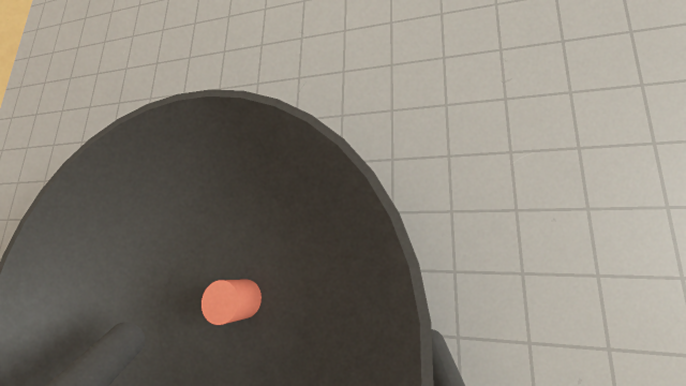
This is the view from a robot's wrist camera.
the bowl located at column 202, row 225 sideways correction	Left by 5 cm
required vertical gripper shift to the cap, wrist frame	Up by 1 cm
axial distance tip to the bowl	5 cm
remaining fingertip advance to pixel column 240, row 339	2 cm
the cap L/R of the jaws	Left
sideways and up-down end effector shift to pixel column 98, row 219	Left by 9 cm / up by 4 cm
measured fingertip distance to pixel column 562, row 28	18 cm
